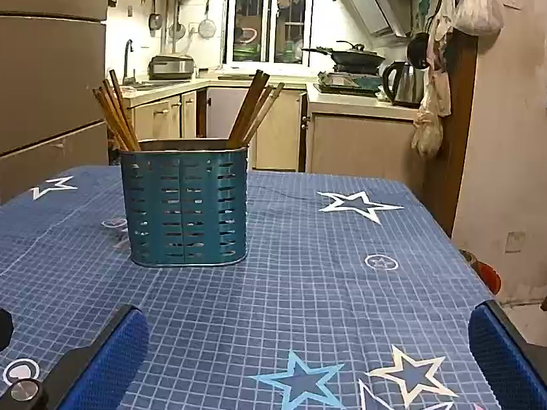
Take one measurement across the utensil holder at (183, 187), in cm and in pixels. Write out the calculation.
Real size: about 14.4 cm
Edges: (124, 203), (246, 203)
Apparent size = 246 - 124 = 122 px
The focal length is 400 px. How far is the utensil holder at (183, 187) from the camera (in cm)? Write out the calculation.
Depth = focal length * real size / apparent size = 400 * 14.4 / 122 = 47.2 cm
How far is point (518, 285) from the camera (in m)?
1.610
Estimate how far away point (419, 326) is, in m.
0.365
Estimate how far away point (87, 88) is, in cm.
112.1
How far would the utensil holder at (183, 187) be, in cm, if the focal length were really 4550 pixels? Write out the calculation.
Depth = focal length * real size / apparent size = 4550 * 14.4 / 122 = 537.0 cm
